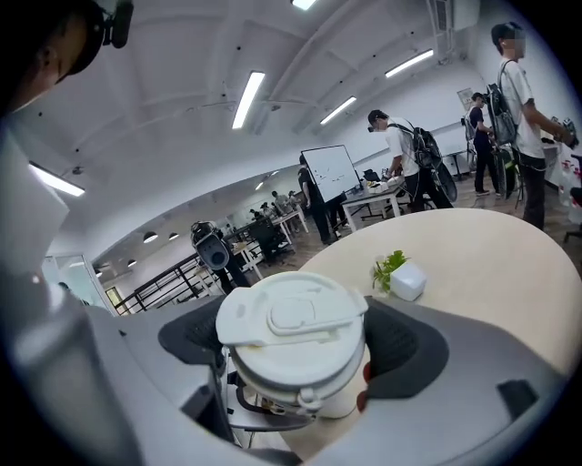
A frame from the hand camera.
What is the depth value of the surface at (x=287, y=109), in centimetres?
277.8 cm.
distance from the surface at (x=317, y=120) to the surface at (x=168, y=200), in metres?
4.517 m.
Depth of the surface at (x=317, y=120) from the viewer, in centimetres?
357.1 cm.
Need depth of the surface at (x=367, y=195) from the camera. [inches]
60.1 in.
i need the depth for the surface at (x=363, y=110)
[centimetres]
313.3 cm.
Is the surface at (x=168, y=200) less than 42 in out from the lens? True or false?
False.
